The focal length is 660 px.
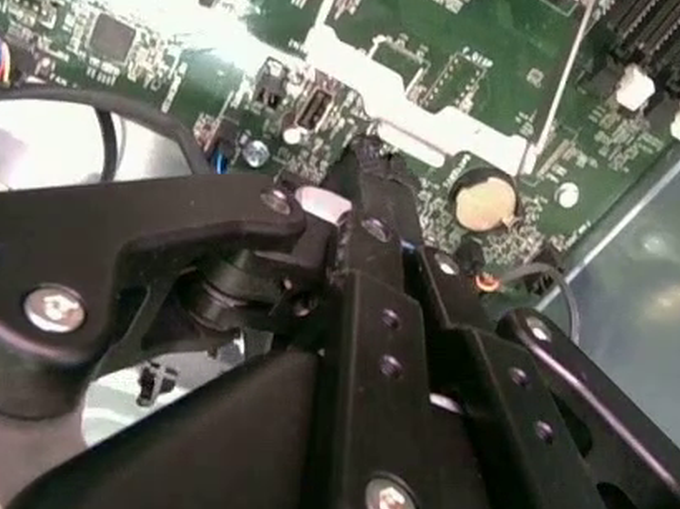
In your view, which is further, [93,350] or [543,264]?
[543,264]

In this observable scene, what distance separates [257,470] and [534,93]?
0.16 metres

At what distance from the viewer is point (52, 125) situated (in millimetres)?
210

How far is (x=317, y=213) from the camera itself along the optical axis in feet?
0.43

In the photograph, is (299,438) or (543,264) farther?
(543,264)

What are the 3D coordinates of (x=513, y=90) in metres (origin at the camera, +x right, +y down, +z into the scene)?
(0.051, -0.048, 0.192)

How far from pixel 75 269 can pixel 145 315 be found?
0.077ft

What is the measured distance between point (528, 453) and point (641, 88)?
128 mm

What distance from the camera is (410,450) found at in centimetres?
7.2

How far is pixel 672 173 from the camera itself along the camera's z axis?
202 millimetres

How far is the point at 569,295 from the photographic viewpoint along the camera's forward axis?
0.21 metres

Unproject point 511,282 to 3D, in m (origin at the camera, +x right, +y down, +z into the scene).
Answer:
(0.061, 0.010, 0.236)

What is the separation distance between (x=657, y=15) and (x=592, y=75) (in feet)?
0.08

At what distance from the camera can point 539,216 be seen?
0.721 feet

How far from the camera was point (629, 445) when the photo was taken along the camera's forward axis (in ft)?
0.34

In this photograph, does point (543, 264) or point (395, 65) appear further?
point (543, 264)

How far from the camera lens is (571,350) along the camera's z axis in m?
0.12
